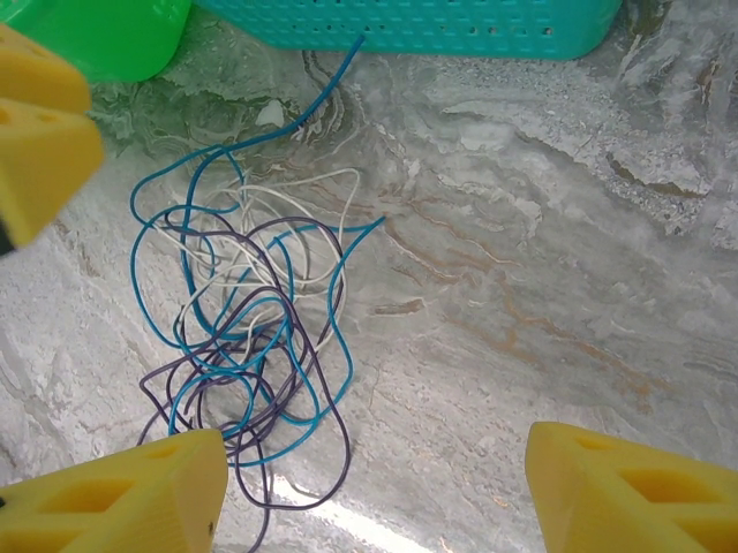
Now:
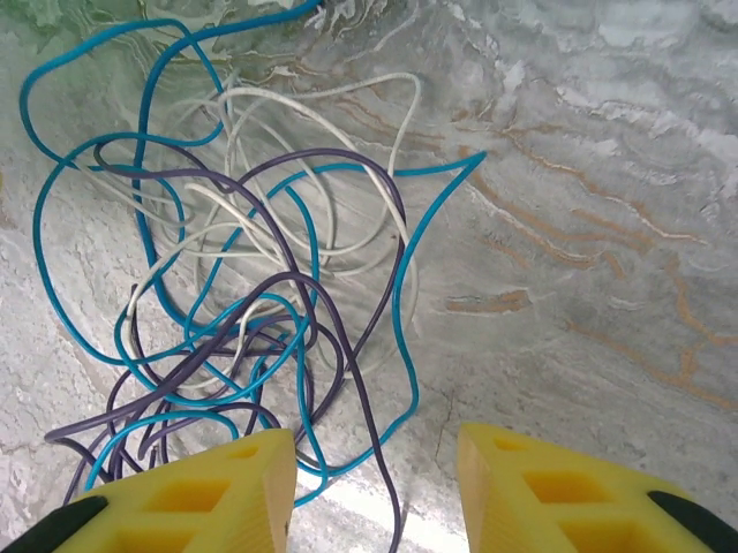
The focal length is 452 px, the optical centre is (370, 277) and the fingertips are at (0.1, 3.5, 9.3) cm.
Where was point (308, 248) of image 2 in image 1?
[289, 278]
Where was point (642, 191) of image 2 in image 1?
[485, 235]
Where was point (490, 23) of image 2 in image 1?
[400, 136]
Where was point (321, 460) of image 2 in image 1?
[300, 416]
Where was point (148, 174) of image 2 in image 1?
[196, 233]
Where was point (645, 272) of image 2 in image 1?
[487, 284]
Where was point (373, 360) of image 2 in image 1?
[331, 348]
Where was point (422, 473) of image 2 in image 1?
[362, 418]
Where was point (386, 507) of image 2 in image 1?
[341, 443]
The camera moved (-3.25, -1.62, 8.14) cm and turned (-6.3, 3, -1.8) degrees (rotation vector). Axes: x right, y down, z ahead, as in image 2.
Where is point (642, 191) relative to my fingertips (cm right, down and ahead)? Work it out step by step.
In image 1: (485, 235)
Lens distortion: small
With the camera's turn undone = (485, 235) rotated by (6.3, -3, 1.8) degrees = (464, 188)
Disparity in x = 464 - 642 = -178 px
Pixels from centre = 464 - 370 = 94 px
Depth = (focal length * move right - pixels from centre * move ahead) / disparity = (452 * (-3.25) - 94 * 8.14) / (-178) = (-1469 - 765.16) / (-178) = -2234.16 / (-178) = 12.6 cm
Right of the camera = (x - centre x) * depth / focal length = (642 - 370) * 12.6 / 452 = 7.6 cm
Down from the camera = (y - centre y) * depth / focal length = (191 - 277) * 12.6 / 452 = -2.4 cm
From the fingertips = (right, down, depth) - fingertips = (7.6, -2.4, 12.6) - (0.1, 3.5, 9.3) = (7.5, -5.9, 3.3) cm
Between the fingers? no
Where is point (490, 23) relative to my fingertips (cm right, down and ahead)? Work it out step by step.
In image 1: (400, 136)
Lens distortion: small
With the camera's turn undone = (400, 136) rotated by (6.3, -3, 1.8) degrees = (382, 80)
Disparity in x = 382 - 490 = -108 px
Pixels from centre = 382 - 370 = 12 px
Depth = (focal length * move right - pixels from centre * move ahead) / disparity = (452 * (-3.25) - 12 * 8.14) / (-108) = (-1469 - 97.68) / (-108) = -1566.68 / (-108) = 14.5 cm
Right of the camera = (x - centre x) * depth / focal length = (490 - 370) * 14.5 / 452 = 3.8 cm
Down from the camera = (y - centre y) * depth / focal length = (23 - 277) * 14.5 / 452 = -8.1 cm
From the fingertips = (right, down, depth) - fingertips = (3.8, -8.1, 14.5) - (0.1, 3.5, 9.3) = (3.7, -11.6, 5.2) cm
Between the fingers? no
